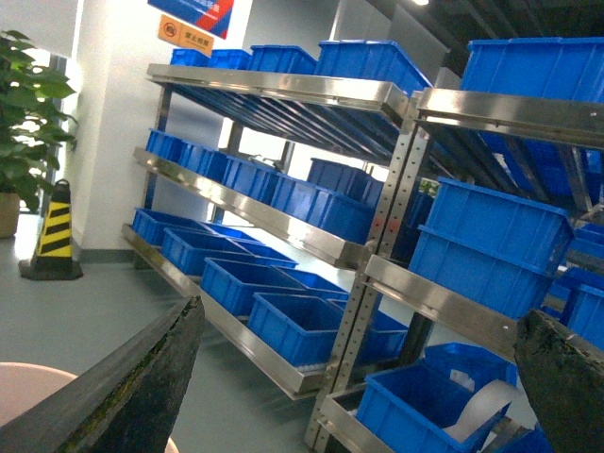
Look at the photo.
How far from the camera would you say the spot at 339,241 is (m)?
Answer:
1.37 metres.
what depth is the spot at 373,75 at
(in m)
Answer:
1.39 metres.
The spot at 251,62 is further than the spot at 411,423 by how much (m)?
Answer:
0.74 metres.
